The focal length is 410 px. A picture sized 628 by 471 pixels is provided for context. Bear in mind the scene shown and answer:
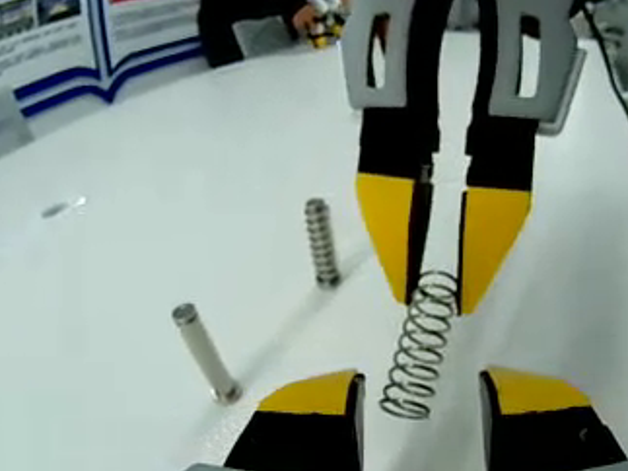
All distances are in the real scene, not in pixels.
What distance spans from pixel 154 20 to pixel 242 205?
7.828ft

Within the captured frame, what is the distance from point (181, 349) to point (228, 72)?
1.034 metres

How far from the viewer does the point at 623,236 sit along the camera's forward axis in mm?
243

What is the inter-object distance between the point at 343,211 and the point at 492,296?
153 millimetres

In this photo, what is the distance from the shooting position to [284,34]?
146.2 cm

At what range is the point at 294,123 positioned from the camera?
58.6 cm

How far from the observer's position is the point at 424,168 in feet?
0.434

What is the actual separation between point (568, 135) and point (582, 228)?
8.50 inches

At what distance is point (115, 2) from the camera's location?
6.287 feet

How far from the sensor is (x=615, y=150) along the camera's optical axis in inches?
14.16

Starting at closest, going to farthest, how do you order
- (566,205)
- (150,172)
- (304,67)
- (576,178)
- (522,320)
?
(522,320) → (566,205) → (576,178) → (150,172) → (304,67)

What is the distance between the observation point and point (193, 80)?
3.574 feet

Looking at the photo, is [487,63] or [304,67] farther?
[304,67]

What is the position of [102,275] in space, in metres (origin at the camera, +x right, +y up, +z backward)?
(-0.181, -0.038, -0.316)

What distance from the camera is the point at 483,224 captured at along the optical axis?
0.119 metres

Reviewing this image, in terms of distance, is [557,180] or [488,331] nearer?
[488,331]

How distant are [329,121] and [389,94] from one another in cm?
45.4

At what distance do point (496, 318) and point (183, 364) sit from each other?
0.594 feet

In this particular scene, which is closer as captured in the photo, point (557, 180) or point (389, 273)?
point (389, 273)

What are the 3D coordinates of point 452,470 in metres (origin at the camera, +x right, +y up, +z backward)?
(0.051, -0.101, -0.148)

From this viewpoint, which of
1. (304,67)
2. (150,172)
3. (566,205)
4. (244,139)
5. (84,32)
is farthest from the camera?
(84,32)

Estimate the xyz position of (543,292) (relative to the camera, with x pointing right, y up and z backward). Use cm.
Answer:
(13.6, -3.9, -22.1)

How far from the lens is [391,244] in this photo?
5.37 inches
